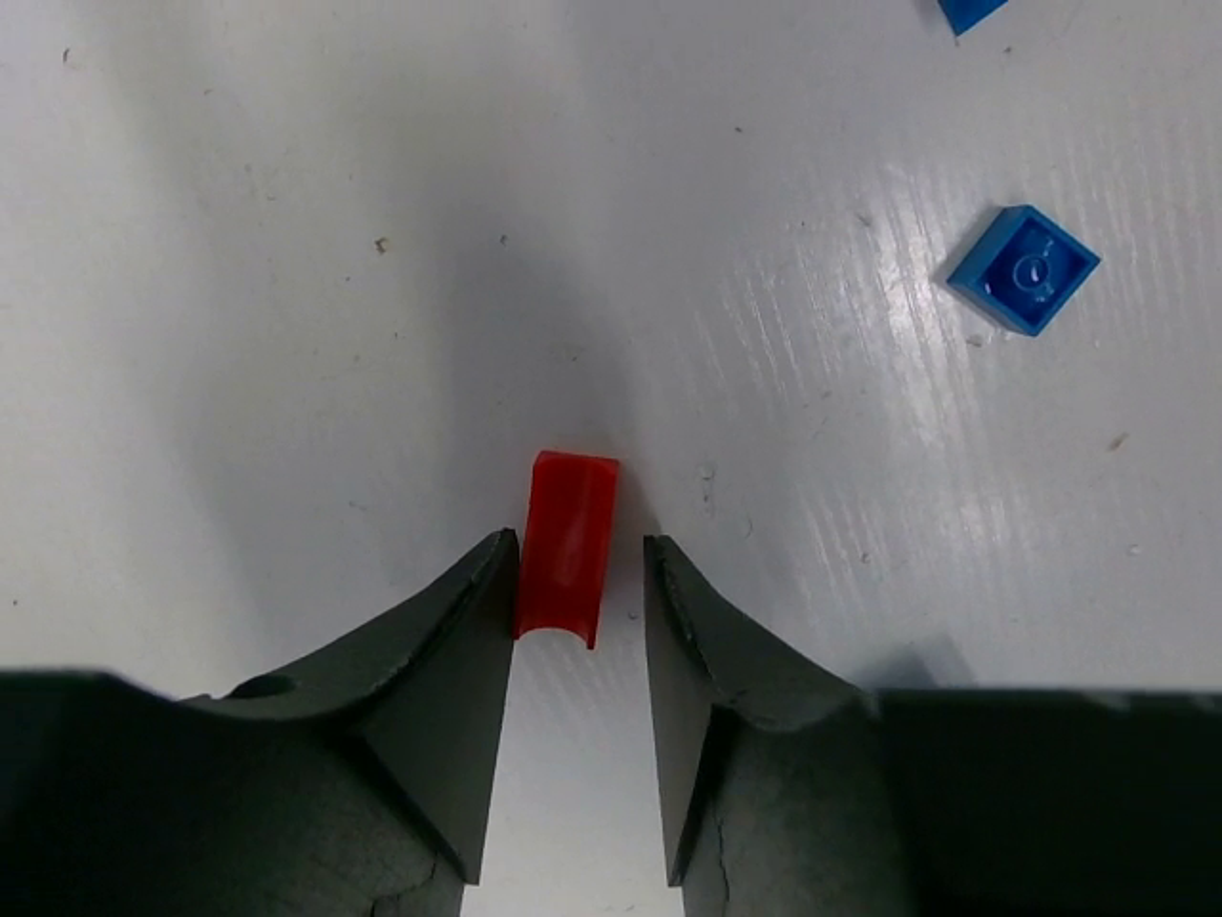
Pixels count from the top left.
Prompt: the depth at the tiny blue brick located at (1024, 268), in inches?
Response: 4.9

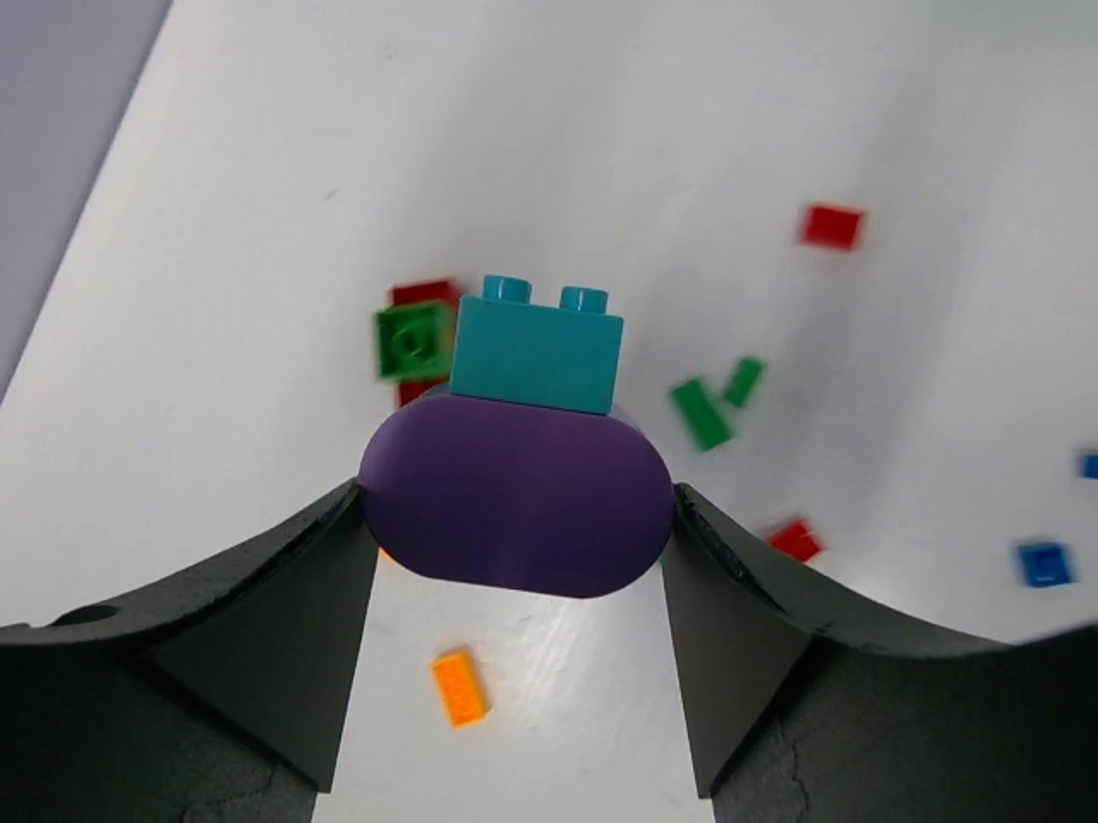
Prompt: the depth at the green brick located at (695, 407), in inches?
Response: 12.3

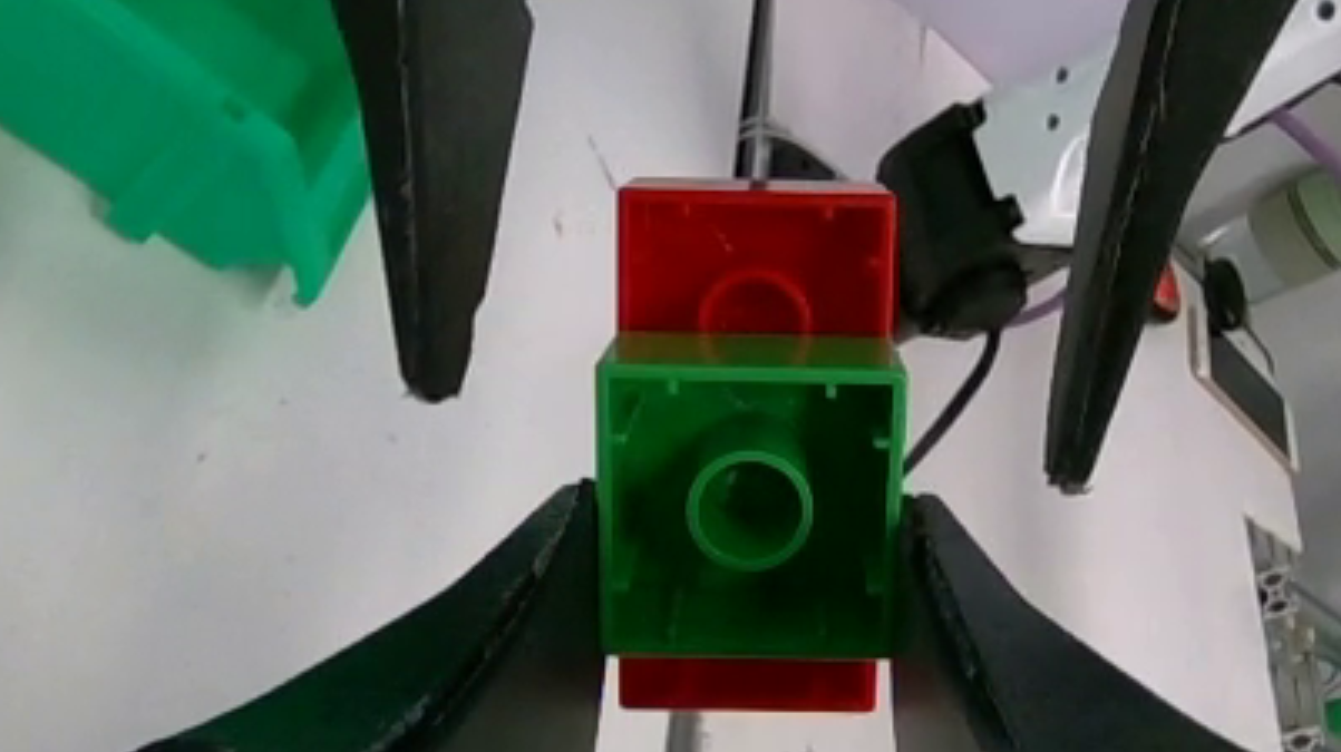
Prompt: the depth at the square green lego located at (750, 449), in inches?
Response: 5.2

